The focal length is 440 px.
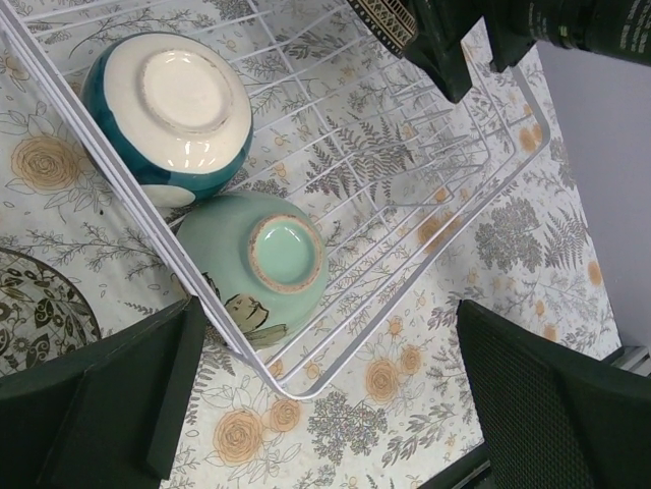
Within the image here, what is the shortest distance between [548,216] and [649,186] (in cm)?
20.0

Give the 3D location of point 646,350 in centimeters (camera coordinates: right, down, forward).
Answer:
(54.7, 18.1, 72.5)

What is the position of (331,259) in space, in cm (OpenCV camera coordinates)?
(0.5, 1.4, 41.1)

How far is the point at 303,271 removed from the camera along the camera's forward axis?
0.952ft

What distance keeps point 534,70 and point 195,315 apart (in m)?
0.75

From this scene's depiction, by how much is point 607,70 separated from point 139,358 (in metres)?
0.84

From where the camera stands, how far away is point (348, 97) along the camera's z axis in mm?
465

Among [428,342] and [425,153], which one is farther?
[425,153]

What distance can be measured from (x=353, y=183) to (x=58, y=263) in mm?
267

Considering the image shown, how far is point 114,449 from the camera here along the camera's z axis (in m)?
0.09

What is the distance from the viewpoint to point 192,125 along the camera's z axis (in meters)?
0.27

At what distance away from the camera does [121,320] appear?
30.4 cm

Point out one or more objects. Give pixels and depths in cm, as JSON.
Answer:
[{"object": "pale green bowl", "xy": [272, 255], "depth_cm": 28.1}]

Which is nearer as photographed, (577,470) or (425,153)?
(577,470)

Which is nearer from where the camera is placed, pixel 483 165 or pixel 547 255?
pixel 483 165

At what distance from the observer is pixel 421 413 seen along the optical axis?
1.419ft

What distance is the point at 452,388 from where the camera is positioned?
46.1 cm

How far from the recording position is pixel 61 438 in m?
0.07
